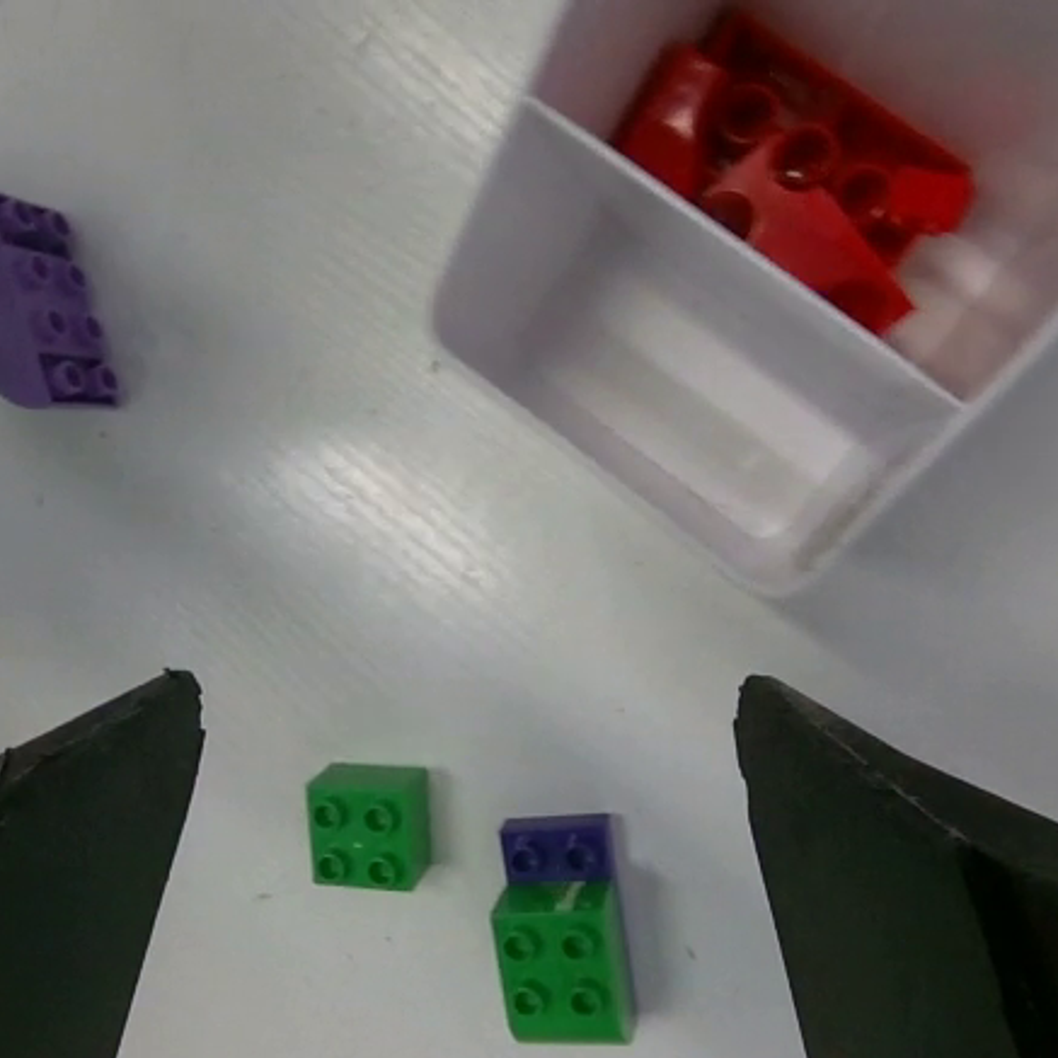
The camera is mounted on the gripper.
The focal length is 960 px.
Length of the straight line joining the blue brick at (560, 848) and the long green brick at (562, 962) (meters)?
0.031
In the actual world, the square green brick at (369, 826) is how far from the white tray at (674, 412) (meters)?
0.144
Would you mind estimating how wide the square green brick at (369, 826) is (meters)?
0.034
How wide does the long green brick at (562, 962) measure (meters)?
0.034
